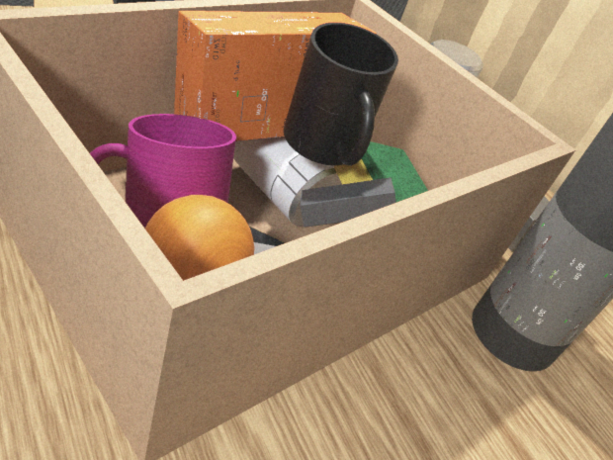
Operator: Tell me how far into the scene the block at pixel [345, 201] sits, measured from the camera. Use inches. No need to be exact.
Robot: 19
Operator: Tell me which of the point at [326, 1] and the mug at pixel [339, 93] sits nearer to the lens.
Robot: mug at pixel [339, 93]
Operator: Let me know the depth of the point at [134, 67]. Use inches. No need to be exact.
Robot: 21
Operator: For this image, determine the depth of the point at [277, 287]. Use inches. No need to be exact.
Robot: 14
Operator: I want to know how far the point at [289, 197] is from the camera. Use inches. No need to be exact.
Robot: 23
